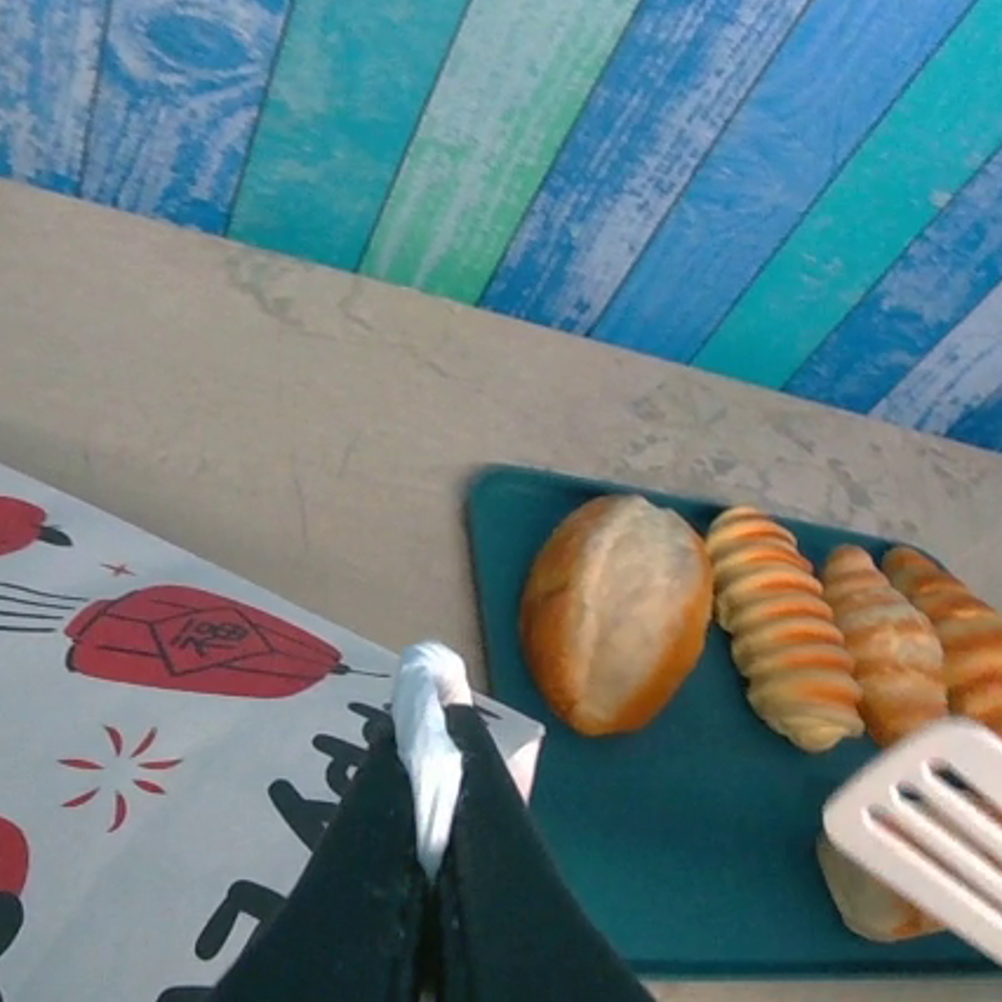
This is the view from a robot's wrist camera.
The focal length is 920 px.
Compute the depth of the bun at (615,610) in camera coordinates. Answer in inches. Somewhere near 17.5 in.
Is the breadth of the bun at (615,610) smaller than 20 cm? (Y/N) Y
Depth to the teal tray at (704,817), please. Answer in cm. The teal tray at (704,817) sits about 44.8 cm away.
